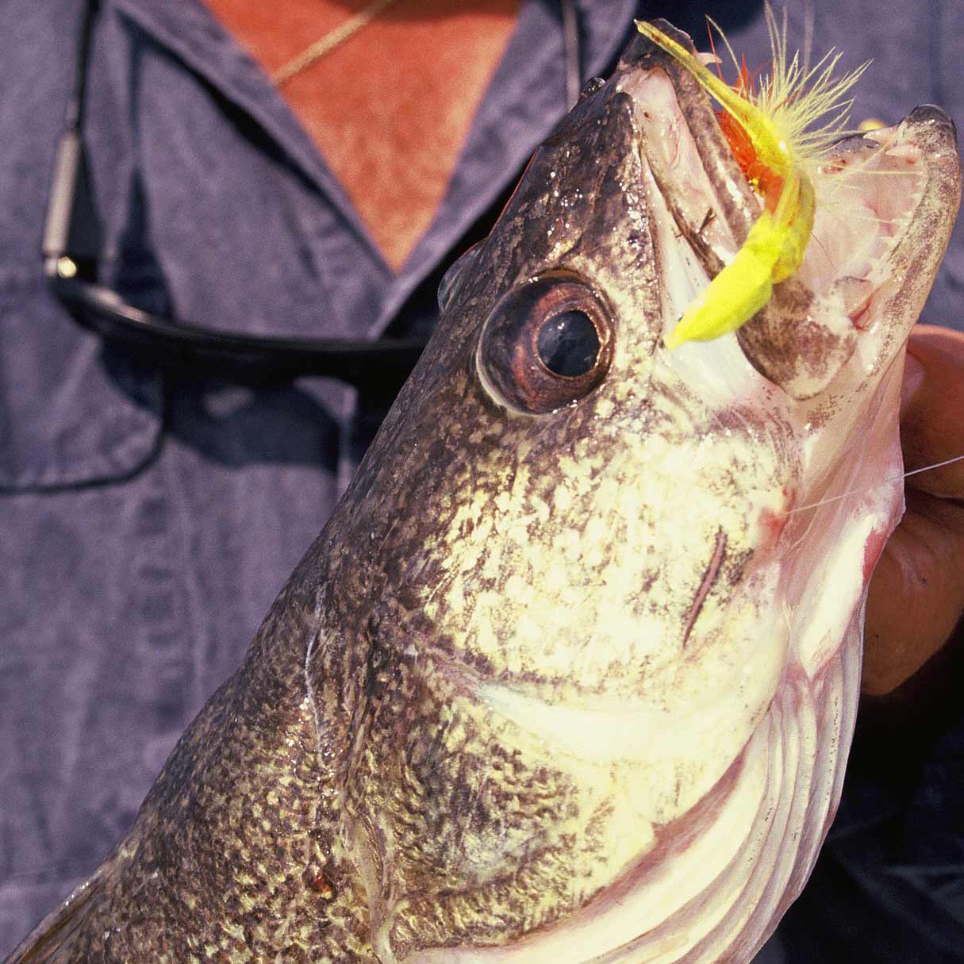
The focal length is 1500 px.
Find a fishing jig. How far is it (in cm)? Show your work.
Location: (766, 169)
Endpoints: (731, 331), (784, 24)
Apparent span = √((784 − 731)² + (331 − 24)²) = 312 px
Physical span ≈ 5.0 cm
Depth = focal length × physical span ÷ apparent span = 1500 × 5.0 ÷ 312 = 24.0 cm
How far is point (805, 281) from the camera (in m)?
0.239
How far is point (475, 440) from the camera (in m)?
0.257
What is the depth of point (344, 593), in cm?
27.2
